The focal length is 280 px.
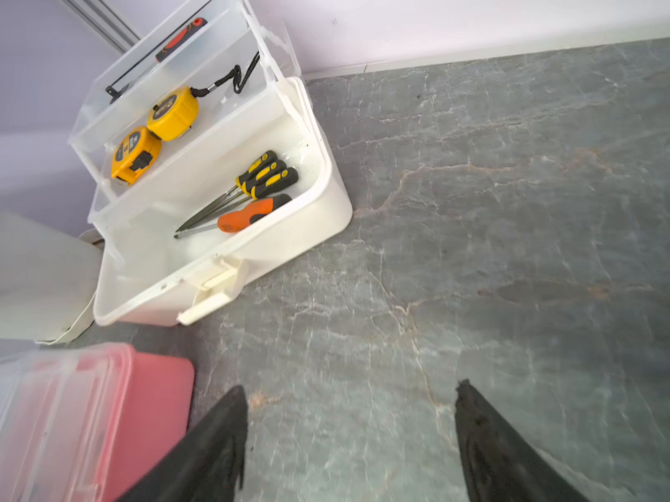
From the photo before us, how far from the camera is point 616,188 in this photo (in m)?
0.18

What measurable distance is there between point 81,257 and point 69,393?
26.5cm

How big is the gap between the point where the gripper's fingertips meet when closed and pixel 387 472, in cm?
13.3

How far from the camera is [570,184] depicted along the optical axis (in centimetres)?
19.9

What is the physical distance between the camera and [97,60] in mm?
468

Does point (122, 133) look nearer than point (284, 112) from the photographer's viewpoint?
No

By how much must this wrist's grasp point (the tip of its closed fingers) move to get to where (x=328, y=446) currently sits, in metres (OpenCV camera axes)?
(-0.009, 0.086, 0.116)

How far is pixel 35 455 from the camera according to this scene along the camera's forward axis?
0.613 feet

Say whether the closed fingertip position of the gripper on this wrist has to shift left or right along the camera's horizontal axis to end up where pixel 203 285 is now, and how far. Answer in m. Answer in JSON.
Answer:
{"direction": "left", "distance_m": 0.116}

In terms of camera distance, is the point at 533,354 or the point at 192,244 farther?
the point at 192,244

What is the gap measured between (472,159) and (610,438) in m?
0.20

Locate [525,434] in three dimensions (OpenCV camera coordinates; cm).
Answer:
(11.3, 10.2, 16.4)

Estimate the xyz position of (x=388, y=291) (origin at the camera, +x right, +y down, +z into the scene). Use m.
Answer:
(0.045, 0.031, 0.232)

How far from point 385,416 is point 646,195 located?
22.4 cm

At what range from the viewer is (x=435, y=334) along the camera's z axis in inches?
8.06

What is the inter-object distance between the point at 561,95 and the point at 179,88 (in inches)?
14.23

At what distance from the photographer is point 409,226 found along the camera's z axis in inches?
9.62

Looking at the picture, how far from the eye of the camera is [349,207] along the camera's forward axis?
258 millimetres

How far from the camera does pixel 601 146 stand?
0.650ft

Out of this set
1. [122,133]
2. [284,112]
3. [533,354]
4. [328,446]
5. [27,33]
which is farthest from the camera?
[27,33]

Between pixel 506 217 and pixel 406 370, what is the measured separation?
131mm

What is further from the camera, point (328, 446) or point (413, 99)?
point (413, 99)

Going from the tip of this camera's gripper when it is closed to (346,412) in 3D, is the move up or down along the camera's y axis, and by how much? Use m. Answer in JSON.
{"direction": "down", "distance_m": 0.064}

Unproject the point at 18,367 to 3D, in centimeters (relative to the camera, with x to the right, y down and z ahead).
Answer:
(-24.1, 8.3, 22.7)

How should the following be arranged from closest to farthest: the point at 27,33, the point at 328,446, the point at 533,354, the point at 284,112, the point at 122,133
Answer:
the point at 533,354 < the point at 328,446 < the point at 284,112 < the point at 122,133 < the point at 27,33

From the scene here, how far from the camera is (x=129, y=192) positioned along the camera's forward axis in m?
0.28

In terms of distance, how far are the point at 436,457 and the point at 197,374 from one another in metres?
0.23
